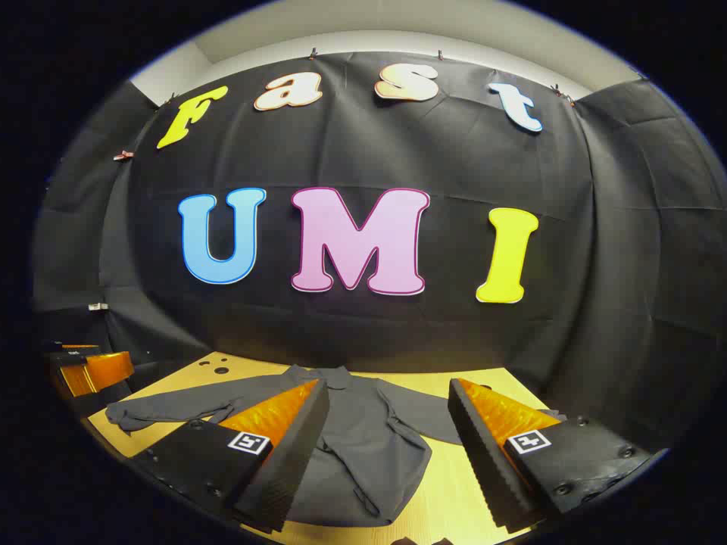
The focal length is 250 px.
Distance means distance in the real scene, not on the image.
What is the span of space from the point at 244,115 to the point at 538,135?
1009 millimetres

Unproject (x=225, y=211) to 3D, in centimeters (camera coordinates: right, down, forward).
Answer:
(-40.5, -20.1, 60.5)

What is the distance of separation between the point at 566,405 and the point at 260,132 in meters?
1.48

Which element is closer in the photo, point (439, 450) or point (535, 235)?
point (439, 450)

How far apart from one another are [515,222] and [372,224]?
42.2 centimetres

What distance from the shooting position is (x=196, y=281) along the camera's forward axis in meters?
0.64

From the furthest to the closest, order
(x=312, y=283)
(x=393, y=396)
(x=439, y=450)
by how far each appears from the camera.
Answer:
(x=312, y=283), (x=393, y=396), (x=439, y=450)

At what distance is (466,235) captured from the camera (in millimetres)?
611

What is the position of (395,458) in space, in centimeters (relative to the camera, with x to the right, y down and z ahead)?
(4.5, 36.0, 29.7)

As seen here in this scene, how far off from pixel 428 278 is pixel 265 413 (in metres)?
0.58

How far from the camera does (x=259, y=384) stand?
0.56 m

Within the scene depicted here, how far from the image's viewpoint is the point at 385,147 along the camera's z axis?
0.59 m

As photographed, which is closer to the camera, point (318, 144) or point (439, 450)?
point (439, 450)

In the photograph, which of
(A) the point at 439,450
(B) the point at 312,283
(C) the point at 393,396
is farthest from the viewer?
(B) the point at 312,283

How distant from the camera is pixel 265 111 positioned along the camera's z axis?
570mm

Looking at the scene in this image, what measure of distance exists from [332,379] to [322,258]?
1.261ft

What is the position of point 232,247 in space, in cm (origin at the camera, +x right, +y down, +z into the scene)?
(-37.6, -8.3, 61.8)

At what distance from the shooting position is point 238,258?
2.041 ft

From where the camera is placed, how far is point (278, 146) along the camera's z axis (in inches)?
23.11

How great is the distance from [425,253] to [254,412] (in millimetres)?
586

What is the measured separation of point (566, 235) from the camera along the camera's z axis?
1.968 ft

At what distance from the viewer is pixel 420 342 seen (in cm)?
65.3

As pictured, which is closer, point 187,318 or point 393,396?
point 393,396
